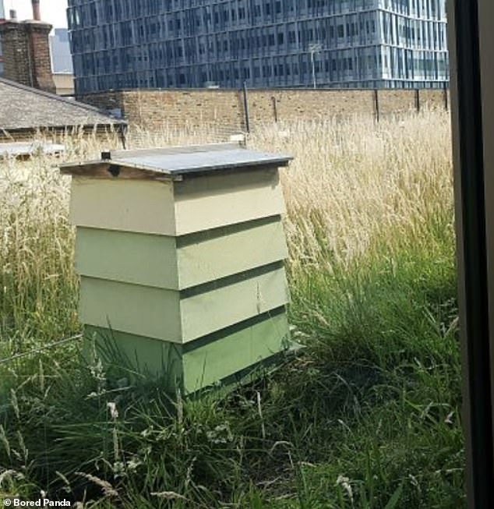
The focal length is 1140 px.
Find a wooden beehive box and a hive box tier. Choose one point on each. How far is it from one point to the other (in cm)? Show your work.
Wooden beehive box: pixel (183, 258), depth: about 375.4 cm
Hive box tier: pixel (173, 199), depth: about 369.8 cm
Offset in the image plane: about 19.4 cm
Depth offset = 375.4 - 369.8 = 5.6 cm
Total distance = sqrt(offset in the image plane^2 + depth offset^2) = sqrt(19.4^2 + 5.6^2) = 20.2 cm
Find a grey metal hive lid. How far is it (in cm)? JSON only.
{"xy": [188, 159], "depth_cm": 374.1}
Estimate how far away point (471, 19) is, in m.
2.903
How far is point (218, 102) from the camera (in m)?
3.707
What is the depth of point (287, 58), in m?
3.600
